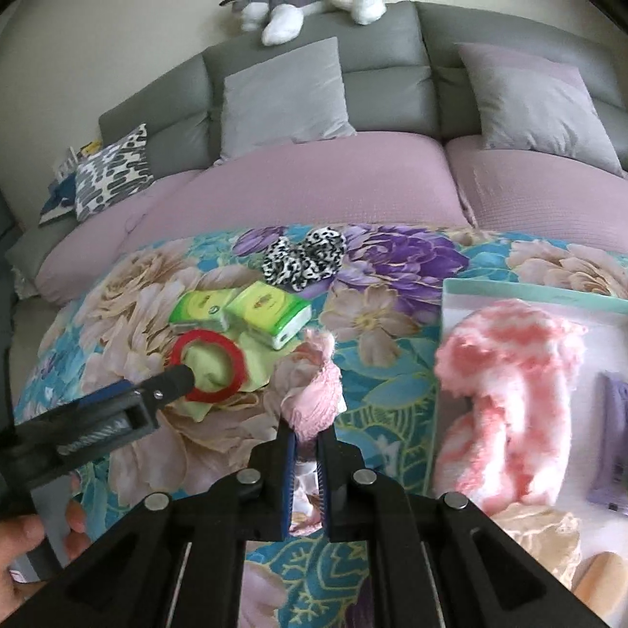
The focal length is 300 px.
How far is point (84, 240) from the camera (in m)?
0.782
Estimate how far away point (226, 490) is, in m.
0.072
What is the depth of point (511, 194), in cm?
33.7
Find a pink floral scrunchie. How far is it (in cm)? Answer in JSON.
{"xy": [312, 396], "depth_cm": 10.9}
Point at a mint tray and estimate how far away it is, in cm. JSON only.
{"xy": [537, 292], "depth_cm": 18.0}
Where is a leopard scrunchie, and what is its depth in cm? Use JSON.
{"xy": [303, 259], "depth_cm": 27.7}
